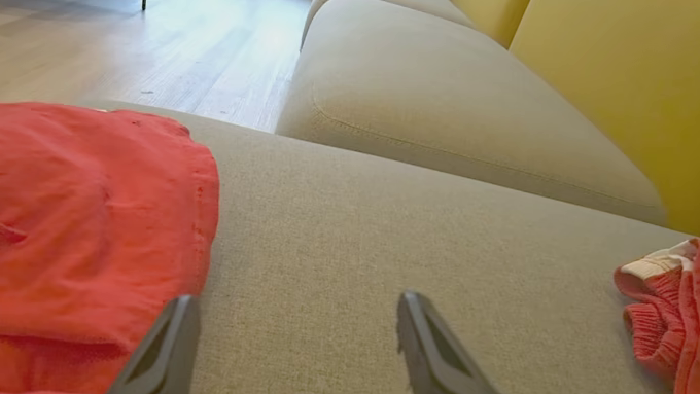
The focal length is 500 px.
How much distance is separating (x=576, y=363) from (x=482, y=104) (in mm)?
589

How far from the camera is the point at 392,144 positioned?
2.265 ft

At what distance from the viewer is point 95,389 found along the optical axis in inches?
6.46

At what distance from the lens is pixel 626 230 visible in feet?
1.613

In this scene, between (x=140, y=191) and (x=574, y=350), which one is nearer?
(x=140, y=191)

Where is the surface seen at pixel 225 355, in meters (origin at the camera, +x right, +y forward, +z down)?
(-0.057, 0.223, 0.073)

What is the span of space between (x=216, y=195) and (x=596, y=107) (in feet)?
3.376

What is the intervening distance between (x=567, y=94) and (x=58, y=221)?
1239 millimetres

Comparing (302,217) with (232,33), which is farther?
(232,33)

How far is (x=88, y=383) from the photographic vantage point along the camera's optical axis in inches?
6.54

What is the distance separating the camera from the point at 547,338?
297mm

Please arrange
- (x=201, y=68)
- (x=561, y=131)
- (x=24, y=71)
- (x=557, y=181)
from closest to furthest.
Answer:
(x=557, y=181) < (x=561, y=131) < (x=24, y=71) < (x=201, y=68)

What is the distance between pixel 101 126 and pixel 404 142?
47.0 cm

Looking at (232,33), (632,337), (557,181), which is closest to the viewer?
(632,337)

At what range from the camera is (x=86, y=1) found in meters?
2.114

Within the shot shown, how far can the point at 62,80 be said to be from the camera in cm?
138.7

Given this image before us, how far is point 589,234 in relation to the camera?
452 mm

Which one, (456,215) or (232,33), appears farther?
(232,33)

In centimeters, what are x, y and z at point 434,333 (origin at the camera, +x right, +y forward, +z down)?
(1.6, 9.3, 2.5)

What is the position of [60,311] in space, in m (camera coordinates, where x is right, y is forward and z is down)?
(-0.107, 0.173, 0.042)

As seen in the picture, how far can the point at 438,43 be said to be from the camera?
117.6cm

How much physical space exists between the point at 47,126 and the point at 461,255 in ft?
0.871

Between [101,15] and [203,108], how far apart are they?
2.885 feet
